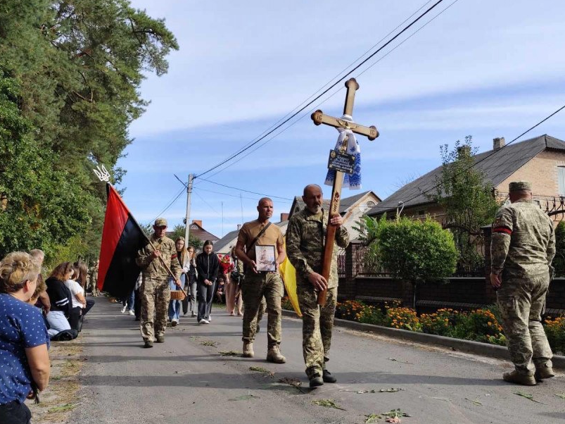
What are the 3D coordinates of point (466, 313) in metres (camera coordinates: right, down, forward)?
(3.45, 1.90, 10.58)

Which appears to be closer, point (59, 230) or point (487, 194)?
point (487, 194)

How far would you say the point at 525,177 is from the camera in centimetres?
3138

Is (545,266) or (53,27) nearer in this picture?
(545,266)

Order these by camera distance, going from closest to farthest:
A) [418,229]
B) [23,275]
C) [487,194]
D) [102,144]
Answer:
1. [23,275]
2. [418,229]
3. [487,194]
4. [102,144]

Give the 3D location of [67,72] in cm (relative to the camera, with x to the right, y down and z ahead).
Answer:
(-858, -554, 2307)

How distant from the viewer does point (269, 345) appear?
717 cm

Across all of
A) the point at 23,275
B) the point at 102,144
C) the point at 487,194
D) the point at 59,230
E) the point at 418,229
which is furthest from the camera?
the point at 102,144

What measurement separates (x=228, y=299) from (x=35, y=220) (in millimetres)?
9232

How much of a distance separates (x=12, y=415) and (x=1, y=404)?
0.37 feet

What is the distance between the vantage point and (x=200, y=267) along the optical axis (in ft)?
44.3

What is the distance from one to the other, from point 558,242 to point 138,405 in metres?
9.21

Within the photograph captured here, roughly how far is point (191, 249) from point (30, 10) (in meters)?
11.0

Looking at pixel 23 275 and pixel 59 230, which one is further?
pixel 59 230

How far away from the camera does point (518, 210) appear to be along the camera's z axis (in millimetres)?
5956

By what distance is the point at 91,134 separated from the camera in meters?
25.2

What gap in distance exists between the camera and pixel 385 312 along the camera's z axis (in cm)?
1318

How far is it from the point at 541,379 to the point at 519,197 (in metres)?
1.92

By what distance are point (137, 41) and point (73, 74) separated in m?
4.62

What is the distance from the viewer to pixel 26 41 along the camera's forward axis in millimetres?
19747

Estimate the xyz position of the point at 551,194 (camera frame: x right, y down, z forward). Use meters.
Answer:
(15.11, -1.00, 31.59)

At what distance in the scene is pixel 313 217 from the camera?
5.93m

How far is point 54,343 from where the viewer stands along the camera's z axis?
31.9ft
